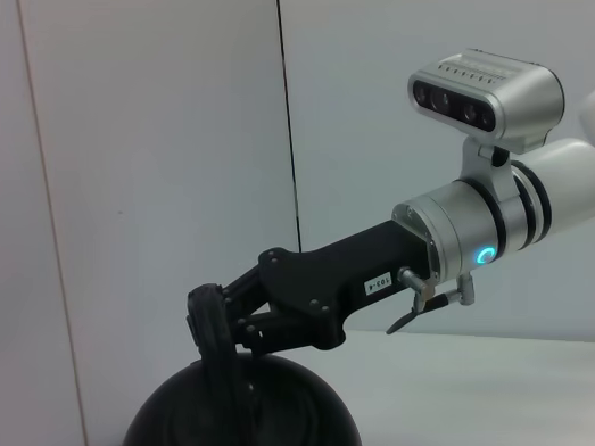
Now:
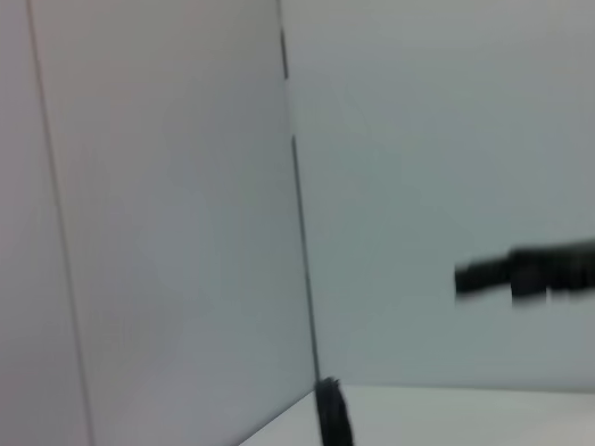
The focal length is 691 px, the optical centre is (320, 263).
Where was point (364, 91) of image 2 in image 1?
[362, 26]
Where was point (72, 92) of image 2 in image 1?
[54, 11]
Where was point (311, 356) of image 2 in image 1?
hidden
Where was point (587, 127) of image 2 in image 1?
[590, 69]
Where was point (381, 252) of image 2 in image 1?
[375, 195]
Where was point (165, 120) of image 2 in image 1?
[153, 47]
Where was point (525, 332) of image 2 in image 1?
[516, 280]
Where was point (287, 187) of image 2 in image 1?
[280, 126]
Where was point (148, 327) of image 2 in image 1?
[133, 261]
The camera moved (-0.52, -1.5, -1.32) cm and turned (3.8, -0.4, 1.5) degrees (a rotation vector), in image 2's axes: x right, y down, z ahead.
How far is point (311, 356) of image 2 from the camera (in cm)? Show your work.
In image 1: hidden, so can't triangulate
Estimated depth ≈ 93.9 cm
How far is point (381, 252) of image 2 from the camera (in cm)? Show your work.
In image 1: (375, 195)
Lens distortion: small
With the camera's turn undone = (375, 195) rotated by (-3.8, 0.4, -1.5) degrees = (378, 240)
Shift in y = 240 - 252 = -12 px
Pixels from centre = 240 - 263 = -23 px
Depth = (focal length * move down - pixels from centre * move ahead) / shift = (691 * (-1.5) - (-23) * (-1.32)) / (-12) = (-1036.5 - 30.36) / (-12) = -1066.86 / (-12) = 88.9 cm
